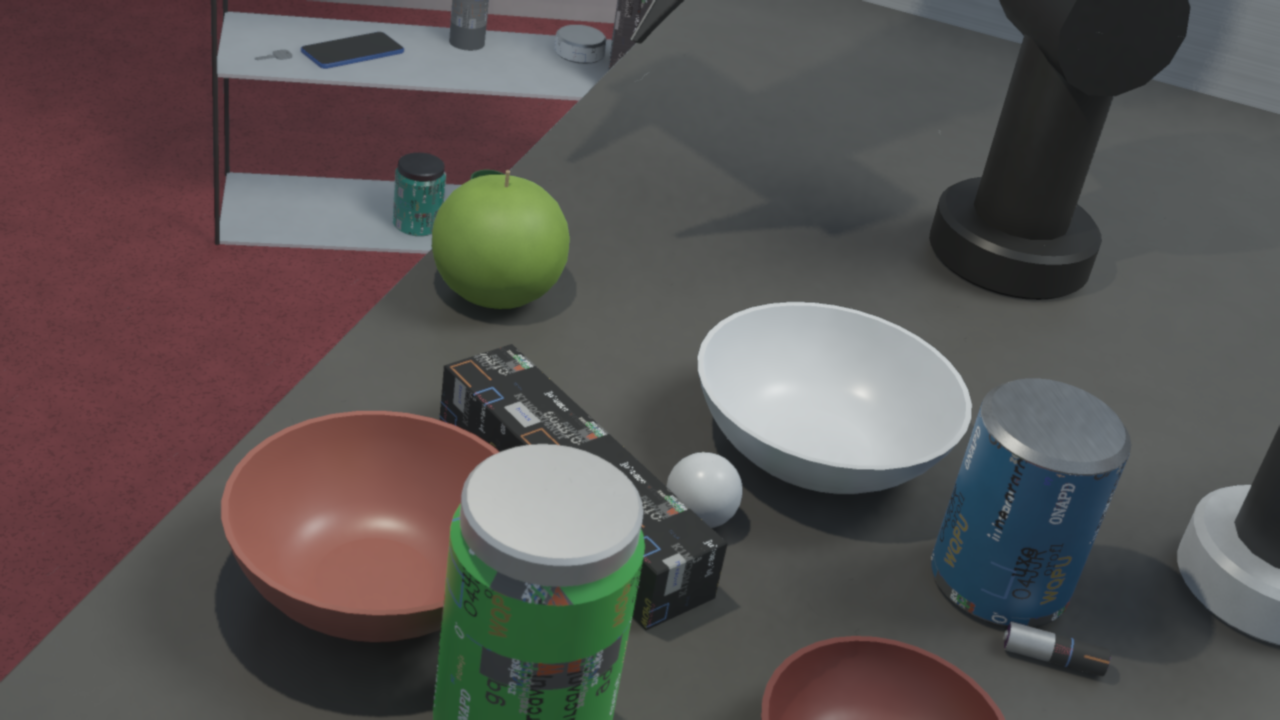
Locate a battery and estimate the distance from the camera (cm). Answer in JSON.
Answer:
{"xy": [1057, 649], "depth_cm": 79.1}

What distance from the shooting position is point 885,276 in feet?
3.55

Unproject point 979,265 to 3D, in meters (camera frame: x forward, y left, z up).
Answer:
(1.077, -0.229, 0.064)

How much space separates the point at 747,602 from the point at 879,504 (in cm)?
11.8

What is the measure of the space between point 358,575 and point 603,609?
19.0 cm

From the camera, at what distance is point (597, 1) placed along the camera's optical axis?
11.683ft

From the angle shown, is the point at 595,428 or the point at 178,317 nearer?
the point at 595,428

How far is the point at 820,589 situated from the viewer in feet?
2.69

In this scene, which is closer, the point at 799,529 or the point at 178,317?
the point at 799,529

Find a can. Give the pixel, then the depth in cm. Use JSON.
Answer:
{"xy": [1029, 501], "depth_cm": 76.6}

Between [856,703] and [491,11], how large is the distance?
297.6cm

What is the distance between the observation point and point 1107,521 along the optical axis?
2.950ft

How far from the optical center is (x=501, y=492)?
2.090 feet

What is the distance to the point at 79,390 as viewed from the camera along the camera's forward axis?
2291mm

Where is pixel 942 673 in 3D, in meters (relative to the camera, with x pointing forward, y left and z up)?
(0.743, -0.140, -0.146)

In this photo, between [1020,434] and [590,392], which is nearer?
[1020,434]

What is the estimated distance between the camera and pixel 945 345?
1.02 metres

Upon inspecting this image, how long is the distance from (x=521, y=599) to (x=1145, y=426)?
1.676 feet

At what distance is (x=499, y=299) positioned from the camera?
0.96 meters
